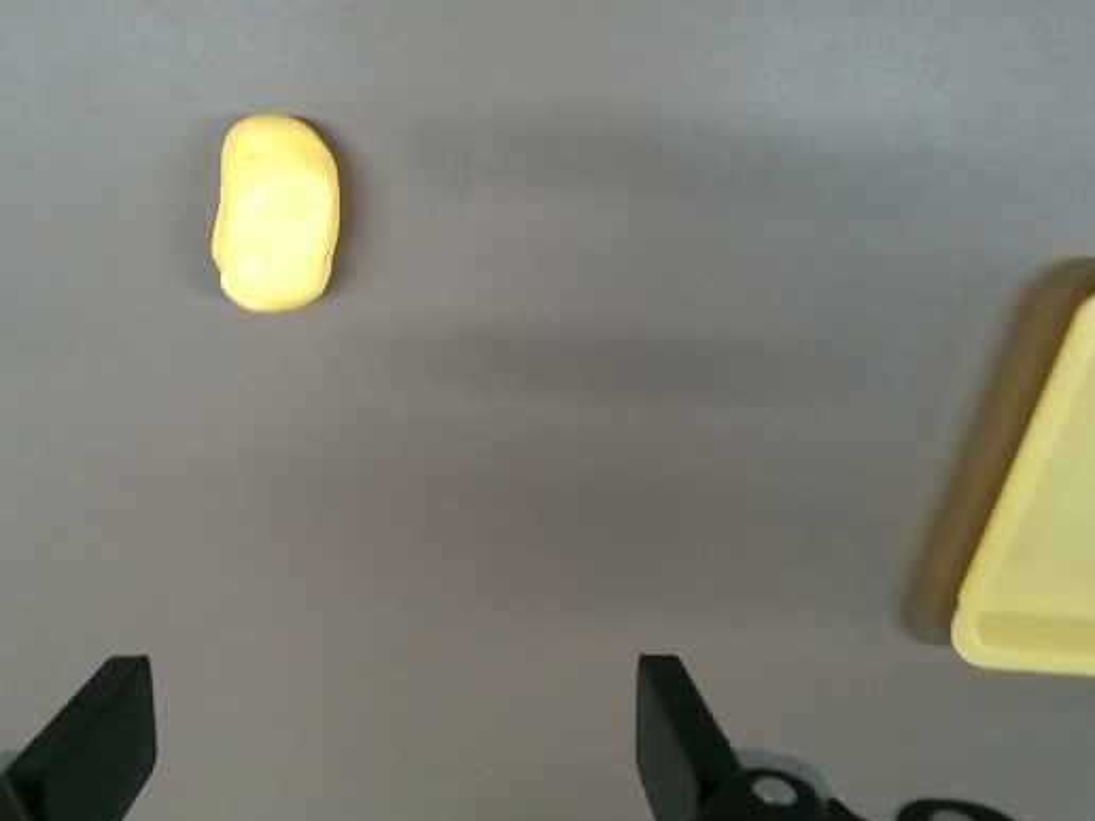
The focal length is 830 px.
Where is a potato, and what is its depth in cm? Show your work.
Position in the image: (276, 217)
Opposite edges: (267, 311), (289, 115)
Apparent size = √((289 − 267)² + (311 − 115)²) = 197 px
True size ≈ 8.9 cm
Distance = focal length × true size ÷ apparent size = 830 × 8.9 ÷ 197 = 37.5 cm
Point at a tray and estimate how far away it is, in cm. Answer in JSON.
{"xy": [1036, 637], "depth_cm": 52.2}
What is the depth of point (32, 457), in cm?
44.9
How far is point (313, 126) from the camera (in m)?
0.395
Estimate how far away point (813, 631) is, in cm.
51.8
